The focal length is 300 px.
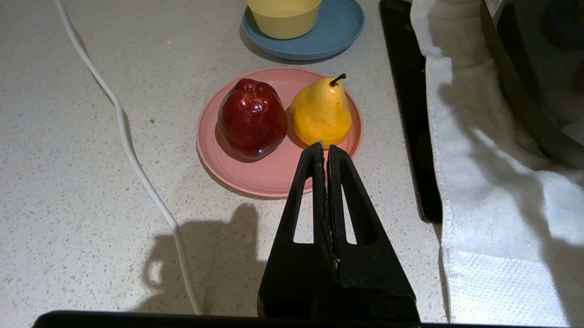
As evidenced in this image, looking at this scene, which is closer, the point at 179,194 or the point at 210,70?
the point at 179,194

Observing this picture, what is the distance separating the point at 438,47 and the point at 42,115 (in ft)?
1.97

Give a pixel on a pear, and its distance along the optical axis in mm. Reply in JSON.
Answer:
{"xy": [320, 113], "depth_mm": 319}

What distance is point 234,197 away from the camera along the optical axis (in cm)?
34.4

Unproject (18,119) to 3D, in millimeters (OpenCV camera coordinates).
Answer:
(-384, -68, 408)

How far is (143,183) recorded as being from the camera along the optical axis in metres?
0.35

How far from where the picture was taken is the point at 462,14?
50.7cm

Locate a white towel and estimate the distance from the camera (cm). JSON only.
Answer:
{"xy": [484, 192], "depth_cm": 33.2}

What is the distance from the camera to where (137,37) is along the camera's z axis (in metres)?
0.51

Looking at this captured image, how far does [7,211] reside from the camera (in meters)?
0.33

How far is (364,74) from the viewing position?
1.511 feet

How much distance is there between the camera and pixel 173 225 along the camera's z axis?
0.32m

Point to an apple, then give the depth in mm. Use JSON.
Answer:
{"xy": [252, 117], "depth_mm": 300}

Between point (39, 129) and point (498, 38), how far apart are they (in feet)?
2.04

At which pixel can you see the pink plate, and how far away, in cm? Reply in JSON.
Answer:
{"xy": [273, 176], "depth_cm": 35.3}

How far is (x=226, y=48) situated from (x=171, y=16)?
0.15 meters

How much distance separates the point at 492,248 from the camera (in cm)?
30.5

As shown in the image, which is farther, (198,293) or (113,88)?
(113,88)

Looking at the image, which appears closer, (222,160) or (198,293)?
(198,293)

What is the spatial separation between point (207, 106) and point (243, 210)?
0.15 metres

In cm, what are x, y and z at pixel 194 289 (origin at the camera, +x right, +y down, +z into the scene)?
(-9.8, 11.9, 28.9)
